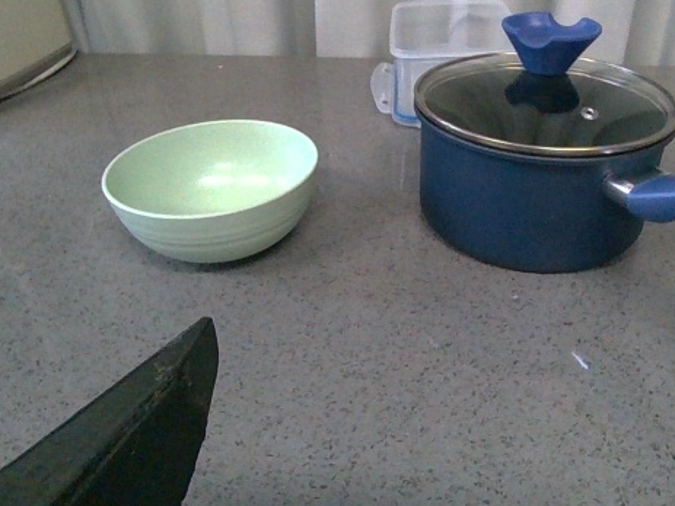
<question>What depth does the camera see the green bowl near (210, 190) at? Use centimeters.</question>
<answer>43.3 cm.</answer>
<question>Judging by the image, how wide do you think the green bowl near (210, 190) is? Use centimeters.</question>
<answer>12.5 cm.</answer>
